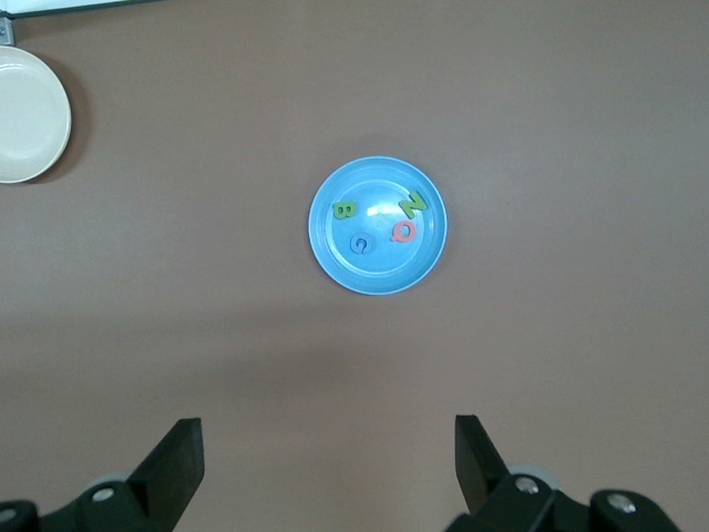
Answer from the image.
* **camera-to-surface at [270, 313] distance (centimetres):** 65.5
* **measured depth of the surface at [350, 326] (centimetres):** 65.0
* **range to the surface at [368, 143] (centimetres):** 63.2
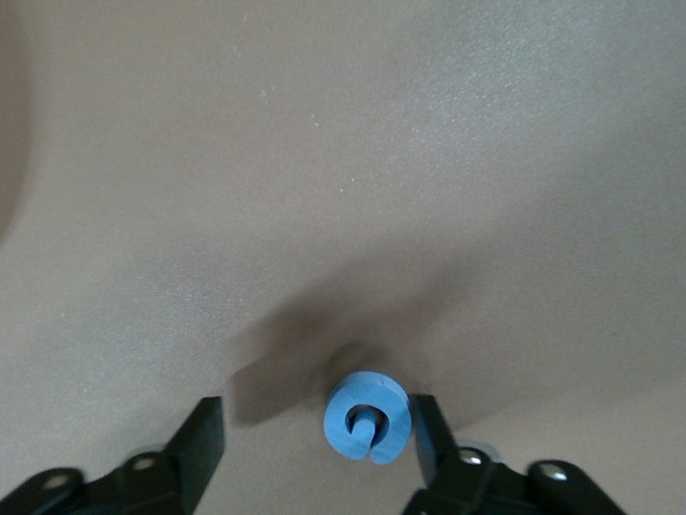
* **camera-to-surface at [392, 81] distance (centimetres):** 13.8
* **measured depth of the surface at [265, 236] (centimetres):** 14.9
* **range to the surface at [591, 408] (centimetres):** 14.6
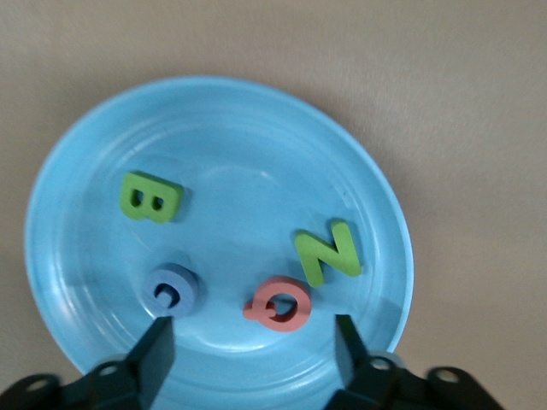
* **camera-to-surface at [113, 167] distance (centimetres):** 17.1
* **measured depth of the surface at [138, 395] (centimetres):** 9.0
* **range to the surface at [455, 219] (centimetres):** 17.3
